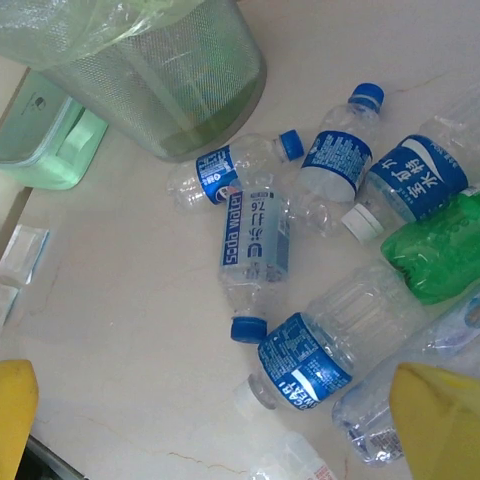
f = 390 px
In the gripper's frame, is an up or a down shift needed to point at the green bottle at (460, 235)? down
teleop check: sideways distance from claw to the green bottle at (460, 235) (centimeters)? right 16.8 cm
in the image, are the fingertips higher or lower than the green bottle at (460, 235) lower
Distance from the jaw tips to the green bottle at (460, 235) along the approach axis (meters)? 0.170 m
